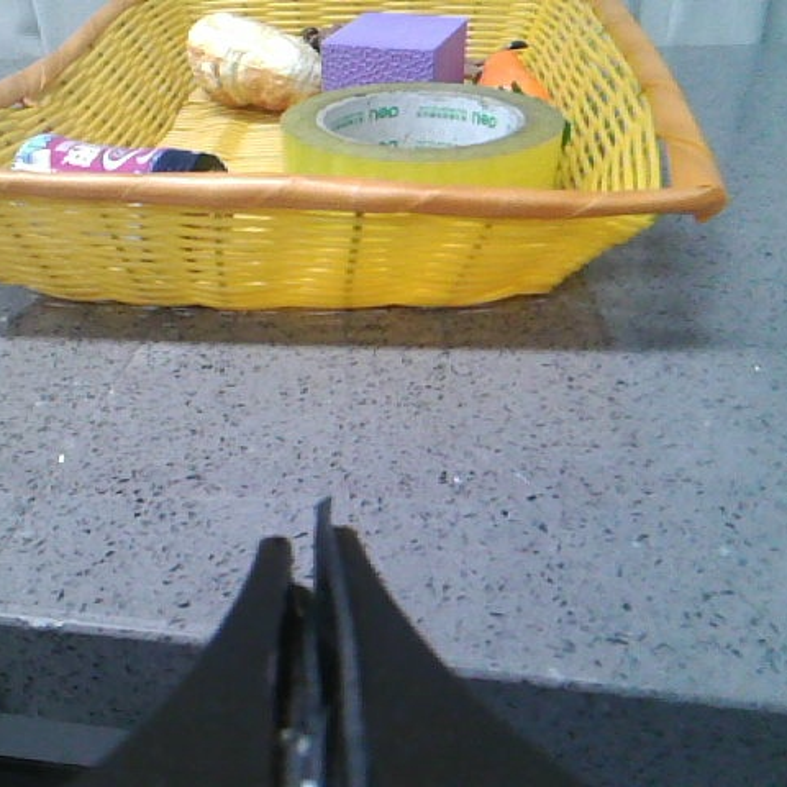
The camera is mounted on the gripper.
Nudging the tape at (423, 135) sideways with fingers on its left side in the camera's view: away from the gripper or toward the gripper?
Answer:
Away from the gripper
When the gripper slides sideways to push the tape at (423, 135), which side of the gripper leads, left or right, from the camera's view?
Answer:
Right
